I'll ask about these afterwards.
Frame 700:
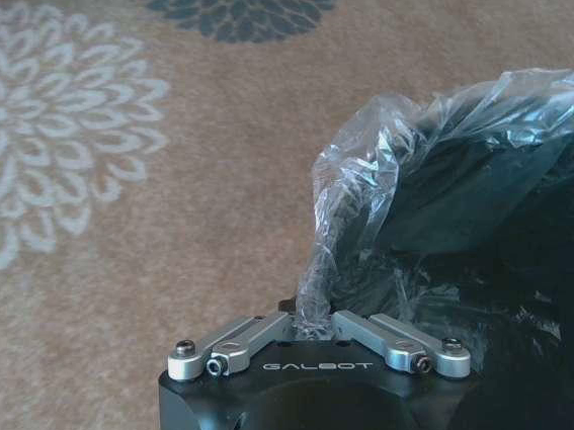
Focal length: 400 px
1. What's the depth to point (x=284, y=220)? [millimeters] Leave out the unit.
510
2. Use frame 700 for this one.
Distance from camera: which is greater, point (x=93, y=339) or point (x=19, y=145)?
point (x=19, y=145)
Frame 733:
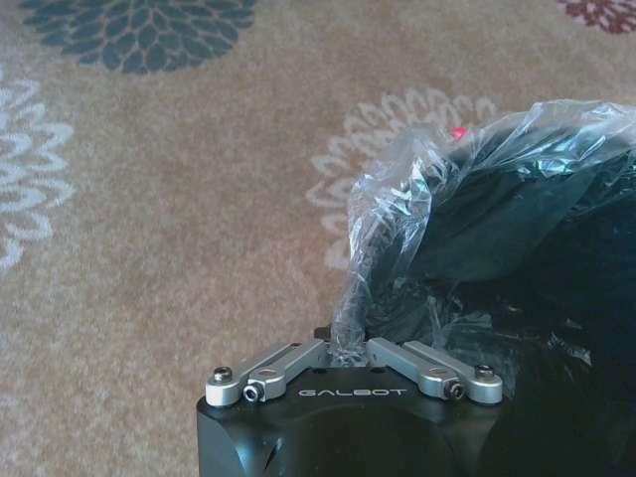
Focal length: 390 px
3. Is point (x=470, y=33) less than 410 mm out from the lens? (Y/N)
N.
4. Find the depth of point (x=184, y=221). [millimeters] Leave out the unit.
497
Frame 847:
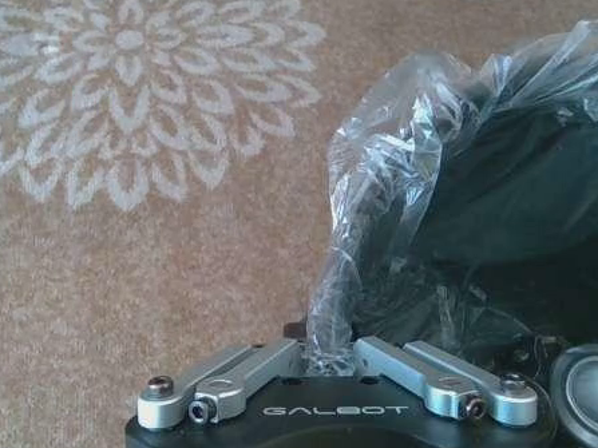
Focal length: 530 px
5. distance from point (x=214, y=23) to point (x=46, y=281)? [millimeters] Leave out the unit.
354
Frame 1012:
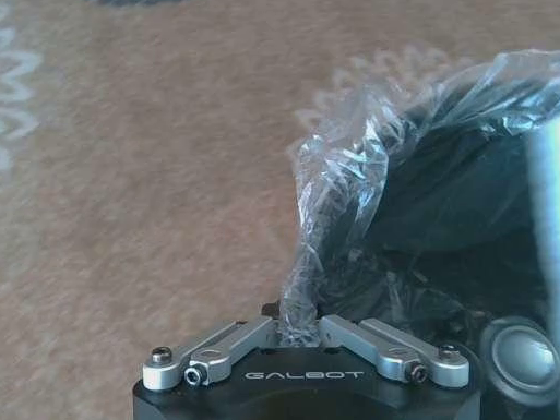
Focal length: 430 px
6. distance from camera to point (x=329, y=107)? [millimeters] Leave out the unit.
580
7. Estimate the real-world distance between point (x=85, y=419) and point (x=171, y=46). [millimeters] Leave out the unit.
457
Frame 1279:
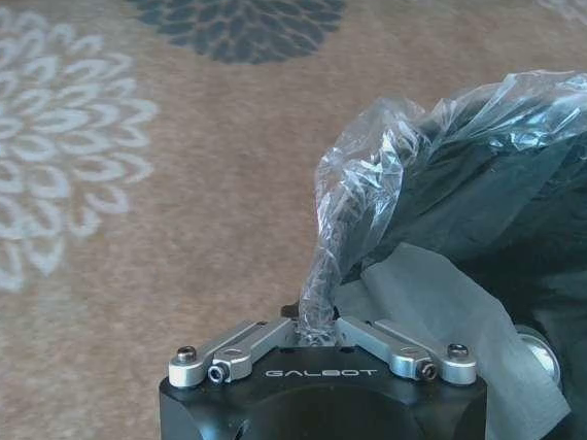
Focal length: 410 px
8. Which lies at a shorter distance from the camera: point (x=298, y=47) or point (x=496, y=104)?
point (x=496, y=104)
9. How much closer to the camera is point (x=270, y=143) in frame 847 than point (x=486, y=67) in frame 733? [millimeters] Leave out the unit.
150
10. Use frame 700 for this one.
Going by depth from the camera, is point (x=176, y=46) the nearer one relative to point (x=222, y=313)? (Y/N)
N.
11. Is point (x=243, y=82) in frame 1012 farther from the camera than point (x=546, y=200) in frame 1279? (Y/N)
Y.
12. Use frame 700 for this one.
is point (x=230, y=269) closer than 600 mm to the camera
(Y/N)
Y.
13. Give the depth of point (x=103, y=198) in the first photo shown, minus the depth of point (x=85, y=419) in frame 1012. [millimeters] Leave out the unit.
111
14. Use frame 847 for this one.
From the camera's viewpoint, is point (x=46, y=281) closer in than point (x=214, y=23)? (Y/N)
Y.
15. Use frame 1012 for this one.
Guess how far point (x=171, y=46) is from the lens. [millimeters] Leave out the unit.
578
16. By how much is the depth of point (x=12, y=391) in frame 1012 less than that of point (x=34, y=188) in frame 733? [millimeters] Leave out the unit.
110
